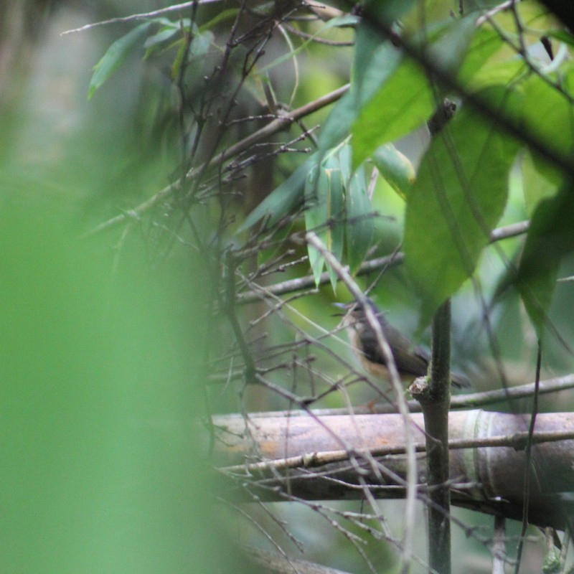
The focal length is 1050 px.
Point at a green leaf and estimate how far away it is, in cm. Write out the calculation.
Position in the image: (457, 201)
Edges: (421, 323), (499, 87)
Apparent size = sqrt((499 - 421)^2 + (323 - 87)^2) = 249 px
Physical size ≈ 18.2 cm
Distance = focal length * physical size / apparent size = 1050 * 18.2 / 249 = 76.7 cm
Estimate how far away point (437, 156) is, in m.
0.768
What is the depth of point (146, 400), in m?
0.634
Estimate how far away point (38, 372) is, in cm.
62.3
